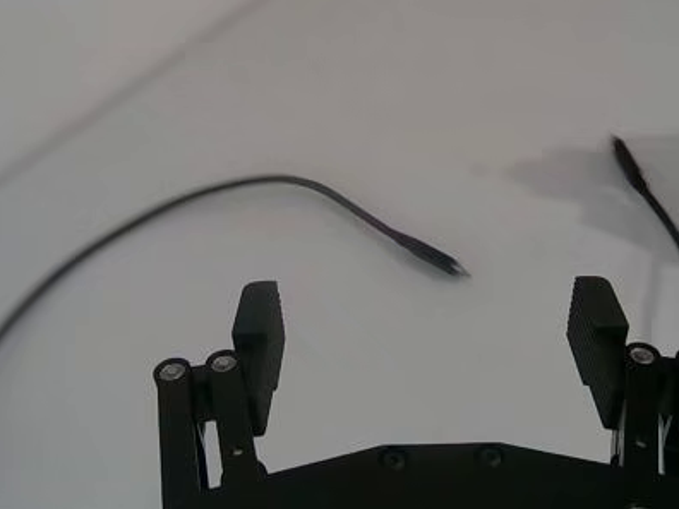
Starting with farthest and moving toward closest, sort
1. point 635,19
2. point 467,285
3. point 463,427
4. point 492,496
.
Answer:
point 635,19, point 467,285, point 463,427, point 492,496

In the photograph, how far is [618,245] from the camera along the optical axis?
33.0 cm

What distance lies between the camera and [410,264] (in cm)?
34.6

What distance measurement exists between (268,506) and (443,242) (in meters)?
0.256

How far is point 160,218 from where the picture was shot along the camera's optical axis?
40.3 cm

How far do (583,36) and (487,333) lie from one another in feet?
0.848

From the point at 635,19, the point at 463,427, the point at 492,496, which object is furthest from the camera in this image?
the point at 635,19

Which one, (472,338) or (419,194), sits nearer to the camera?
(472,338)

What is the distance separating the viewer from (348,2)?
21.26 inches

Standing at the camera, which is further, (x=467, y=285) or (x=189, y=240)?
(x=189, y=240)

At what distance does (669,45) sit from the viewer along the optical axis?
1.418ft

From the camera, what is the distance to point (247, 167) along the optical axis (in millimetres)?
417

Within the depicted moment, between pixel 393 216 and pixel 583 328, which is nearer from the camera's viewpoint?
pixel 583 328

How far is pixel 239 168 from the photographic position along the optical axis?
1.368 ft

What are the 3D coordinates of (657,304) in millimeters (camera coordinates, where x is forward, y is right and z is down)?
(305, 149, 23)

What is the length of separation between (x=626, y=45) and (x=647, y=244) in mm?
183

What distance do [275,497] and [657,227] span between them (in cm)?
28.9

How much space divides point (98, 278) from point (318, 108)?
6.71 inches

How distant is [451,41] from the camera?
474 mm

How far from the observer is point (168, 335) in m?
0.342

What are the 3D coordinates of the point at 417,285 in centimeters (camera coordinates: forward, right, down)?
(33.6, 3.9, 1.5)

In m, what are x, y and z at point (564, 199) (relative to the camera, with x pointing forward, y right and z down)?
(0.356, 0.122, -0.030)

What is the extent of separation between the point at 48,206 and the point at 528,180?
28.9cm
